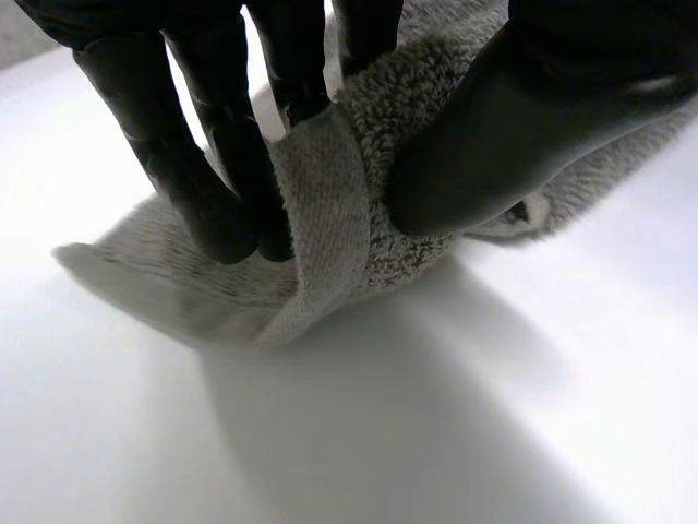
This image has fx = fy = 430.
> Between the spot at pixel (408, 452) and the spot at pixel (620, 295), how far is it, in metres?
0.158 m
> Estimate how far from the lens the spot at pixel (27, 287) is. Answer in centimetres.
28.4 cm
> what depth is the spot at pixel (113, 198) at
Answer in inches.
12.9 in
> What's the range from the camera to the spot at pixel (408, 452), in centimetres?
21.2 cm
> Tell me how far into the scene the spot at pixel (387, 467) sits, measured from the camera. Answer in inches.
8.2 in
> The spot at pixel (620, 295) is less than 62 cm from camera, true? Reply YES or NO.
YES
